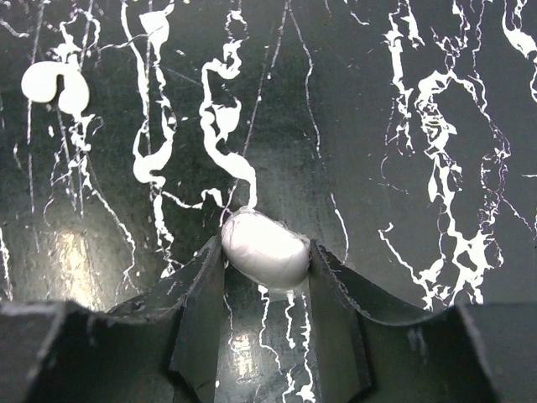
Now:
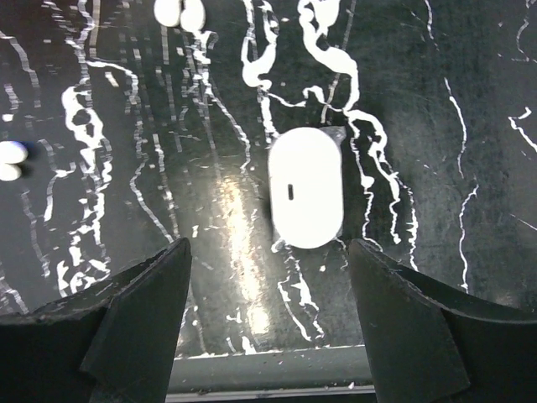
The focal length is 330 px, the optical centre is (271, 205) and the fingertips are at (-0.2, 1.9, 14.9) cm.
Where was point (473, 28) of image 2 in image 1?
[351, 154]
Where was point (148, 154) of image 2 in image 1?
out of view
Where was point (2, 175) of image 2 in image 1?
out of view
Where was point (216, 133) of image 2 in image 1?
[93, 232]
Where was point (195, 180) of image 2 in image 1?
[56, 288]
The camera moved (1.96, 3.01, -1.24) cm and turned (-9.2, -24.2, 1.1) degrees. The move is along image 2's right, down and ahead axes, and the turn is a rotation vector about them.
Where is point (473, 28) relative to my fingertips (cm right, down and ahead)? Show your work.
In image 1: (351, 154)
Lens distortion: small
With the camera's turn undone = (351, 154) rotated by (9.2, 24.2, -1.1) degrees = (534, 74)
Disparity in x = 534 - 473 = 61 px
Pixels from centre = 534 - 271 = 263 px
Depth = (focal length * move right - pixels from centre * move ahead) / disparity = (330 * 1.96 - 263 * (-1.24)) / 61 = (646.8 - (-326.12)) / 61 = 972.92 / 61 = 15.9 cm
Right of the camera ≈ 9.8 cm
Down from the camera ≈ -8.6 cm
From the fingertips = (right, down, depth) - fingertips = (9.8, -8.6, 15.9) - (-0.2, 1.9, 14.9) = (10.0, -10.5, 1.0) cm
Between the fingers? no
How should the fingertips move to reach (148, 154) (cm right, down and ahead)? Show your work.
In image 1: out of view, so can't triangulate
Estimated depth ≈ 21.8 cm
Right of the camera = (x - centre x) * depth / focal length = (148 - 271) * 21.8 / 330 = -8.1 cm
Down from the camera = (y - centre y) * depth / focal length = (154 - 205) * 21.8 / 330 = -3.4 cm
From the fingertips = (right, down, depth) - fingertips = (-8.1, -3.4, 21.8) - (-0.2, 1.9, 14.9) = (-7.9, -5.3, 6.9) cm
Between the fingers? no
